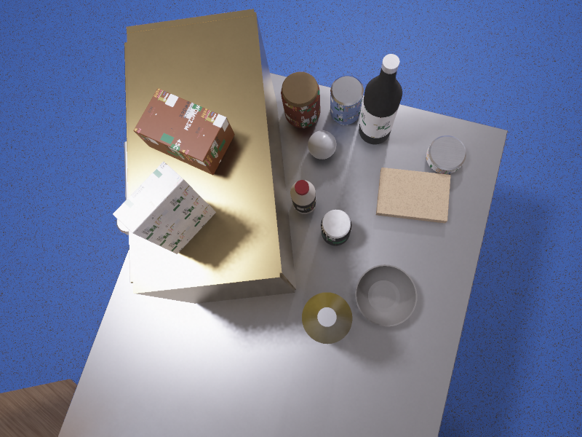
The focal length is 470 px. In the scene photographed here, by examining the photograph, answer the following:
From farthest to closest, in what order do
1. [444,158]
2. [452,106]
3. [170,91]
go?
[452,106] → [444,158] → [170,91]

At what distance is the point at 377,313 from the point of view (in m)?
1.026

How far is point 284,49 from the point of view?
6.500 feet

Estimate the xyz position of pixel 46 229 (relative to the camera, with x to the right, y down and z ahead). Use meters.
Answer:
(-0.985, 0.042, 1.883)

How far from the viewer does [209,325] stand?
3.469ft

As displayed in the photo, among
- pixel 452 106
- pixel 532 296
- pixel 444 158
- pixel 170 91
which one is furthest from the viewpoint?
pixel 452 106

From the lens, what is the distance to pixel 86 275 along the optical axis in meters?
1.828

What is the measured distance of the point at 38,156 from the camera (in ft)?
6.423

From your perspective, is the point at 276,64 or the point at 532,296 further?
the point at 276,64

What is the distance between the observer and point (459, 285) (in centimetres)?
103.5

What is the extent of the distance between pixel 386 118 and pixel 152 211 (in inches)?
23.16

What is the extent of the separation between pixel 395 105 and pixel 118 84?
1.465 meters

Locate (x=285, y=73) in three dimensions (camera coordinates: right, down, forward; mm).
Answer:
(-23, -603, 1956)

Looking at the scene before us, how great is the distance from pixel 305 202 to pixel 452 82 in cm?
119.9

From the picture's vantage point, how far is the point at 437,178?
1.069 meters

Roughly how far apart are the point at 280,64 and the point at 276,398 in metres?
1.408

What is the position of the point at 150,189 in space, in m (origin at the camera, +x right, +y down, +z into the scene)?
(-0.174, -0.036, 0.580)

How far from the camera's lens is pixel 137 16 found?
6.802 feet

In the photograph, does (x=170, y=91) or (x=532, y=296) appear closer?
(x=170, y=91)

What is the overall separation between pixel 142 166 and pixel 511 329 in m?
1.444

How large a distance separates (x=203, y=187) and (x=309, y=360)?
0.482 meters

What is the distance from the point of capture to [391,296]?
3.403ft
